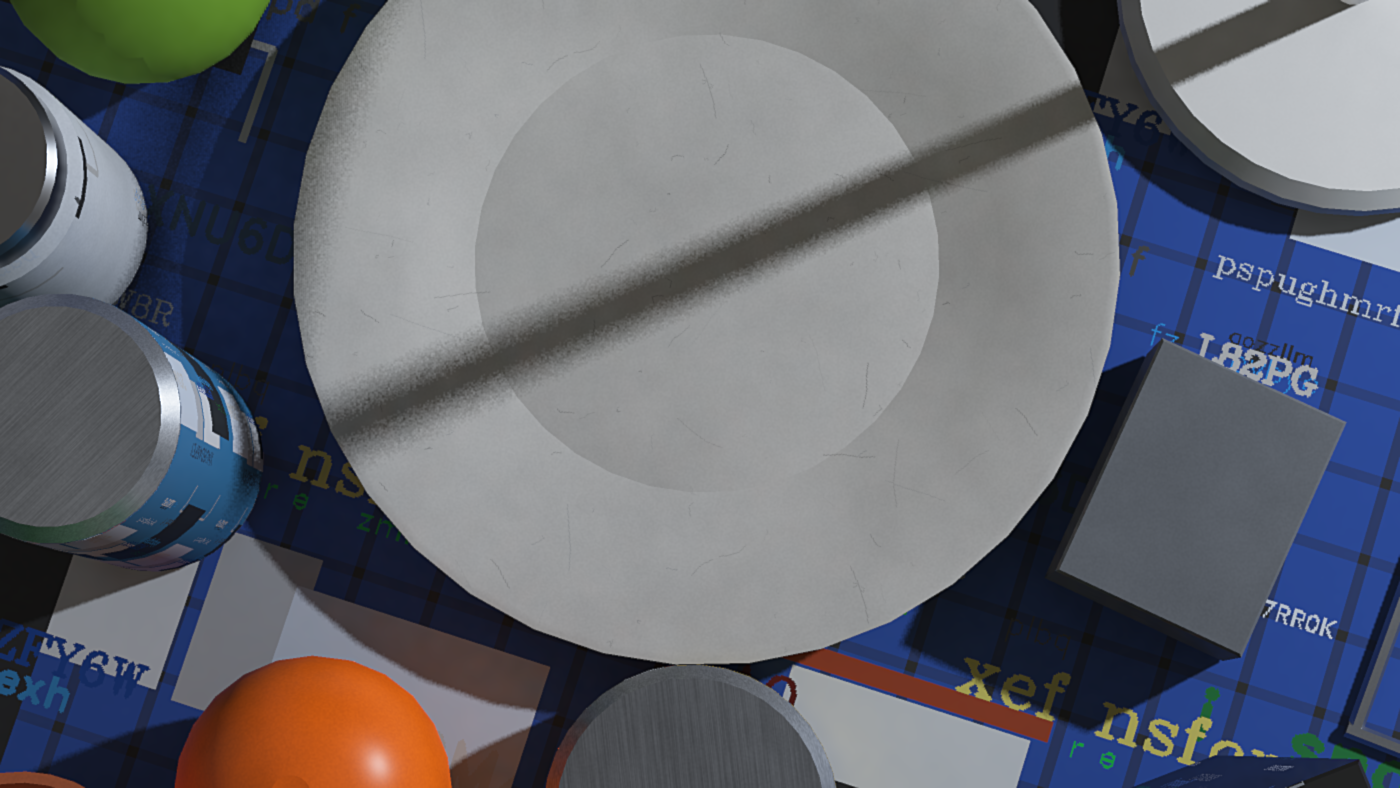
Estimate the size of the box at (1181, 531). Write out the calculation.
Actual size ~ 7.7 cm
Opposite edges: (1140, 622), (1251, 379)
Size in pixels = sqrt((1251 - 1140)**2 + (622 - 379)**2) = 267 px
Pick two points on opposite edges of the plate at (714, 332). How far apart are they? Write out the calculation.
Actual size ~ 24.1 cm
Opposite edges: (301, 332), (1111, 332)
Size in pixels = 1111 - 301 = 810 px
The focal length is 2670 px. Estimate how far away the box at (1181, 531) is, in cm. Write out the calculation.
Depth = focal length * actual size / size in pixels = 2670 * 7.7 / 267 = 77.0 cm
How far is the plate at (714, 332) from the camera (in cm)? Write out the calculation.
Depth = focal length * actual size / size in pixels = 2670 * 24.1 / 810 = 79.4 cm
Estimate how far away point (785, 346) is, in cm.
81.2
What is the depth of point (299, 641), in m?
0.809
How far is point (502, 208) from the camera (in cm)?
82.0
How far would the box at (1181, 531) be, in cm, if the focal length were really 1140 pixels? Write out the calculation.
Depth = focal length * actual size / size in pixels = 1140 * 7.7 / 267 = 32.9 cm
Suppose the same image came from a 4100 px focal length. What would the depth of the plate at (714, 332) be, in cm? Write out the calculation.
Depth = focal length * actual size / size in pixels = 4100 * 24.1 / 810 = 122.0 cm
